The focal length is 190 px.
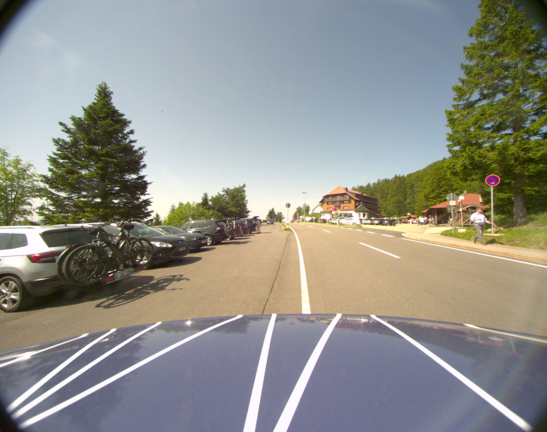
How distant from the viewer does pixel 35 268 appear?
3458 millimetres

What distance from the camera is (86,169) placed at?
12.1m

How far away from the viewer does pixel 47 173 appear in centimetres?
1187

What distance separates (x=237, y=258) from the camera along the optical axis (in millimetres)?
8148

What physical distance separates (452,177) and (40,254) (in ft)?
72.0

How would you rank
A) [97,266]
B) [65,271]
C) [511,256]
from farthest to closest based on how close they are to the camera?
[511,256] > [97,266] > [65,271]

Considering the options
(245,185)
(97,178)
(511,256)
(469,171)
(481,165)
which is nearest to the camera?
(511,256)

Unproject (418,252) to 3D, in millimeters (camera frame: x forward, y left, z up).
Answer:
(8542, -6385, -1529)

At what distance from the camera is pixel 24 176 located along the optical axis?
23.1ft

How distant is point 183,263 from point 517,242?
578 inches

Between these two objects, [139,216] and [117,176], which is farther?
[139,216]

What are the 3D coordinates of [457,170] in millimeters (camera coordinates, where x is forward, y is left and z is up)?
(14299, -13606, 3528)

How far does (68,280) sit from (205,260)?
447 centimetres

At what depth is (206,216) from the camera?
115ft

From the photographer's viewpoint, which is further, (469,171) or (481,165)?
(469,171)

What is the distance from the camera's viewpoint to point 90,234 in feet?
15.0

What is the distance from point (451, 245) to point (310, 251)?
7.09m

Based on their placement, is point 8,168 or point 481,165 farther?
point 481,165

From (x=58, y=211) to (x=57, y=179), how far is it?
6.42ft

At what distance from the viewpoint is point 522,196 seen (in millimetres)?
13656

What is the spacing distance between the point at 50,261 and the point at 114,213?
1015 cm

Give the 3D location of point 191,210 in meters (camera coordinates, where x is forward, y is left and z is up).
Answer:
(35.36, 15.26, 1.45)

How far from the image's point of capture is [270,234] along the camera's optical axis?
1942 cm
